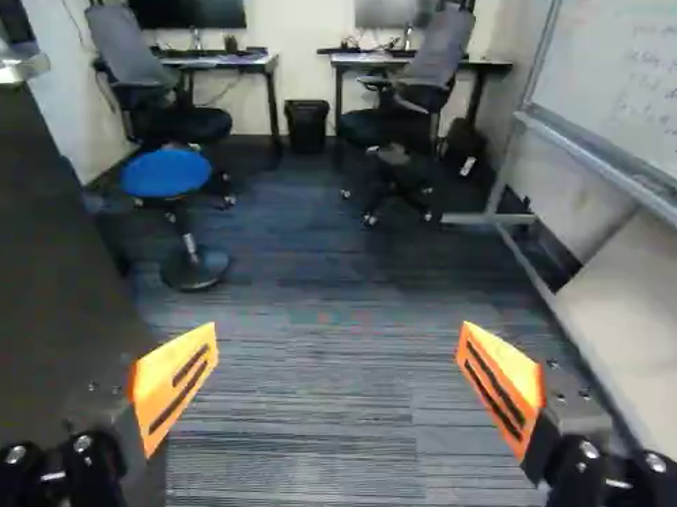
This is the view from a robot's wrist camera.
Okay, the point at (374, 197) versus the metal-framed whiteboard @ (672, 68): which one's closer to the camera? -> The metal-framed whiteboard @ (672, 68)
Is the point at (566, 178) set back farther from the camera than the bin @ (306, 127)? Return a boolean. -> False
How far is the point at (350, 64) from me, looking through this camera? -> Around 2.17 meters
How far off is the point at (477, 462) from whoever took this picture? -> Around 0.96 meters
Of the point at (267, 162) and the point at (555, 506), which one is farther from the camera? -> The point at (267, 162)
